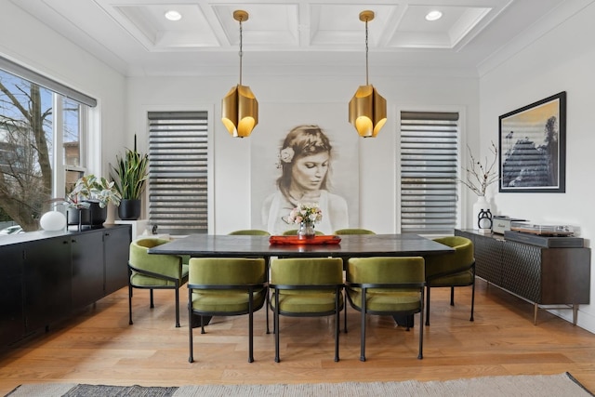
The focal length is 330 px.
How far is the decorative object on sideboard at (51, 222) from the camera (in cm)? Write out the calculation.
Opposite edges: (39, 221), (66, 221)
True size ≈ 27.4 cm
Size in pixels = 66 − 39 = 27 px
Depth = focal length × true size ÷ size in pixels = 330 × 27.4 ÷ 27 = 334.9 cm
